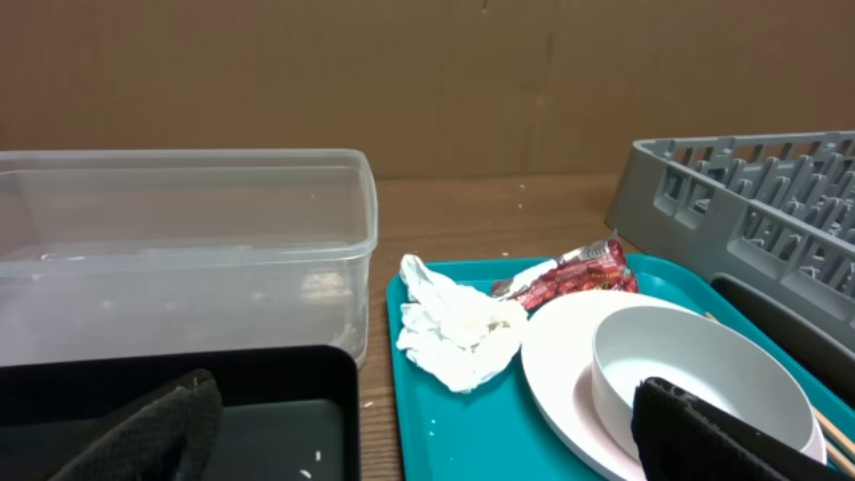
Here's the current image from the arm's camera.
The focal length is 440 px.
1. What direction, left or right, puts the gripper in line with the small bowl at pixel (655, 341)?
right
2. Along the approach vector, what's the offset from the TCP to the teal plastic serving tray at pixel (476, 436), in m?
0.120m
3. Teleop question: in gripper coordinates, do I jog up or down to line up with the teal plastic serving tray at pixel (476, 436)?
down
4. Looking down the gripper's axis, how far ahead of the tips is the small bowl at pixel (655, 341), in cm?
18.2cm
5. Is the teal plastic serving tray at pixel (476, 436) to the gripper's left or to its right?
right
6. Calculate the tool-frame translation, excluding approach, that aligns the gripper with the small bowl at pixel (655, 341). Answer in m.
right: 0.166m, then down: 0.132m
